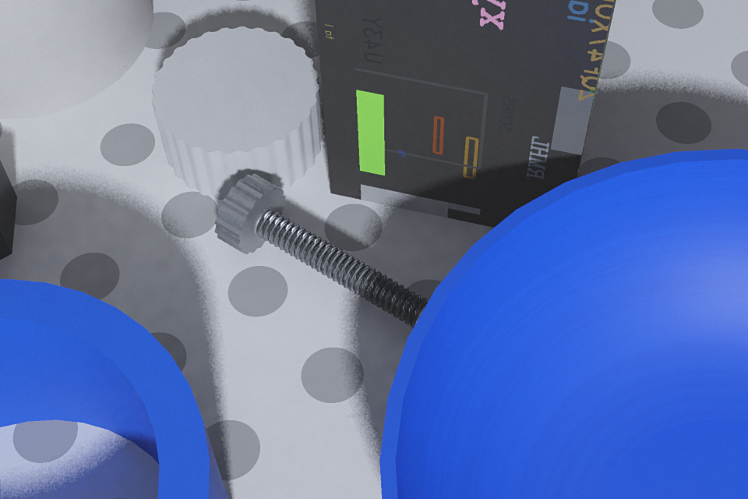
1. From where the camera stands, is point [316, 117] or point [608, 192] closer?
point [608, 192]
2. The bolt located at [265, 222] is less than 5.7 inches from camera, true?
No.
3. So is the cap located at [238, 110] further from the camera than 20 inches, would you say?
No.
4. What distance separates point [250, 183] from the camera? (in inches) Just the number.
11.6
